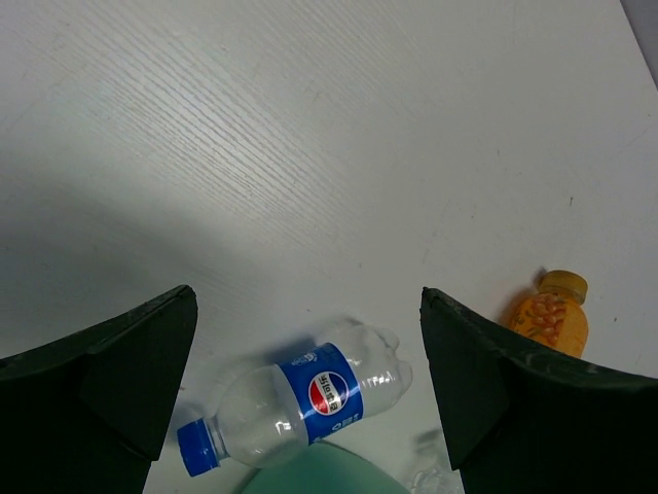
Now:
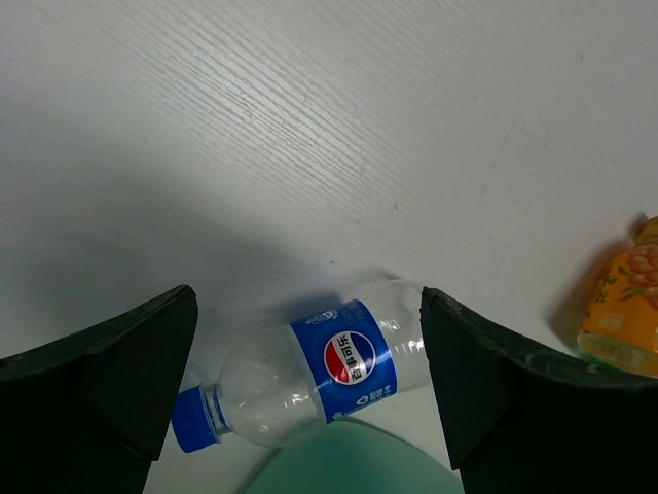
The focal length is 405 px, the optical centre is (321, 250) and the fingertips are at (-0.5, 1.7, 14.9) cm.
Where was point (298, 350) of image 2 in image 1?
[287, 386]
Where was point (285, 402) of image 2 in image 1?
[278, 430]
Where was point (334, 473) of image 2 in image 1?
[310, 488]
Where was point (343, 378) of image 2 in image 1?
[324, 409]
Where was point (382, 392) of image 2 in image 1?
[352, 419]
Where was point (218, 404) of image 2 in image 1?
[220, 433]
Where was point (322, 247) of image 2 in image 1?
[301, 297]
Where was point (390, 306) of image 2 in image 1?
[356, 347]
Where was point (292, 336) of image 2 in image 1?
[281, 375]
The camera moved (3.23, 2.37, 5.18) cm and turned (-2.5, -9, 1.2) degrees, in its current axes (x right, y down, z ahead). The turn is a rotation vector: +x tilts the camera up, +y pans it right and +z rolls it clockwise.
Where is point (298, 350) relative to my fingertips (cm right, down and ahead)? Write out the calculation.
In image 1: (287, 386)
Lens distortion: small
With the camera's turn undone = (287, 386) rotated by (2.5, 9, -1.2) degrees = (353, 367)
Shift in x = 353 - 298 = 55 px
Pixels from centre = 353 - 321 = 32 px
Depth = (focal length * move right - pixels from centre * move ahead) / shift = (405 * 3.23 - 32 * 5.18) / 55 = (1308.15 - 165.76) / 55 = 1142.39 / 55 = 20.8 cm
Right of the camera = (x - centre x) * depth / focal length = (298 - 321) * 20.8 / 405 = -1.2 cm
Down from the camera = (y - centre y) * depth / focal length = (350 - 250) * 20.8 / 405 = 5.1 cm
From the fingertips = (right, down, depth) - fingertips = (-1.2, 5.1, 20.8) - (-0.5, 1.7, 14.9) = (-0.7, 3.4, 5.9) cm
Would closing now pinch that exact spot? no
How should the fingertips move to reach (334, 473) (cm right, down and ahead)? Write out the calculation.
In image 1: (310, 488)
Lens distortion: small
With the camera's turn undone = (310, 488) rotated by (2.5, 9, -1.2) degrees = (378, 466)
Shift in x = 378 - 334 = 44 px
Pixels from centre = 378 - 321 = 57 px
Depth = (focal length * move right - pixels from centre * move ahead) / shift = (405 * 3.23 - 57 * 5.18) / 44 = (1308.15 - 295.26) / 44 = 1012.89 / 44 = 23.0 cm
Right of the camera = (x - centre x) * depth / focal length = (334 - 321) * 23.0 / 405 = 0.7 cm
Down from the camera = (y - centre y) * depth / focal length = (473 - 250) * 23.0 / 405 = 12.7 cm
From the fingertips = (right, down, depth) - fingertips = (0.7, 12.7, 23.0) - (-0.5, 1.7, 14.9) = (1.2, 11.0, 8.1) cm
Would closing now pinch that exact spot? no
